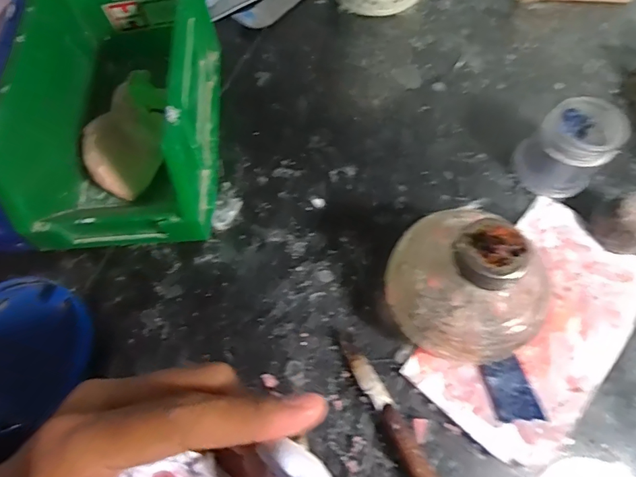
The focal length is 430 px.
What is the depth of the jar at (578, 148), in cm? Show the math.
Edge pixels: (611, 103), (528, 190)
Real size ≈ 7.3 cm
Size in pixels = √((611 − 528)² + (190 − 103)²) = 120 px
Distance from the camera = focal length × real size / size in pixels = 430 × 7.3 / 120 = 26.2 cm
